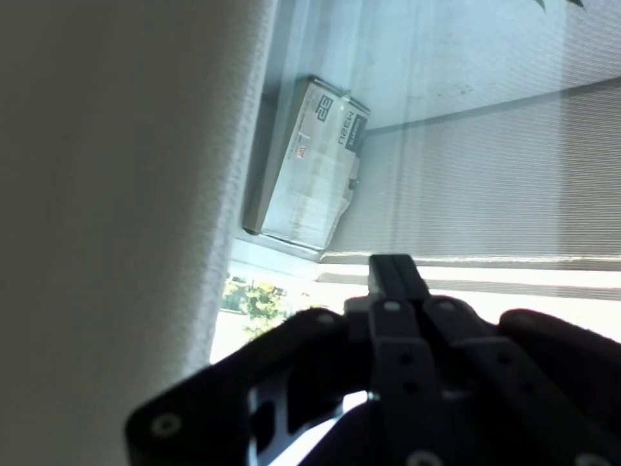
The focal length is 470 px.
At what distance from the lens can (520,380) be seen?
91mm

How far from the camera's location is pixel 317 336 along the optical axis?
0.368ft

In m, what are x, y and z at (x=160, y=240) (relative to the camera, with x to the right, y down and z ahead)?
(-0.068, 0.003, 0.215)

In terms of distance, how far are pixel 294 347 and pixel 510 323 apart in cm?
5.5

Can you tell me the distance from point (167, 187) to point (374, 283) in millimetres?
115

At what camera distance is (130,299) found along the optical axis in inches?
8.36

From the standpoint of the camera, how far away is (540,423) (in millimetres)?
78

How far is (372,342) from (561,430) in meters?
0.040

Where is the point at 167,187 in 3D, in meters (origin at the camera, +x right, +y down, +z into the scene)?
(-0.066, -0.021, 0.218)

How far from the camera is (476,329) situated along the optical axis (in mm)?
117

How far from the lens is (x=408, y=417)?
0.260 ft

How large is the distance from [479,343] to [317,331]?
0.036 metres

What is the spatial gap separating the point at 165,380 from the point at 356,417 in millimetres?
145

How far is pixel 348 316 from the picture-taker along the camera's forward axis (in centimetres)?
13.0

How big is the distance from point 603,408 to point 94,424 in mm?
197

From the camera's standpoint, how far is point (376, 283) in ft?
0.490

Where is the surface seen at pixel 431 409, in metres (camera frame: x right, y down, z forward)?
(0.021, 0.030, 0.082)

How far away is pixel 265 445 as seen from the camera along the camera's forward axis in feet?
0.328
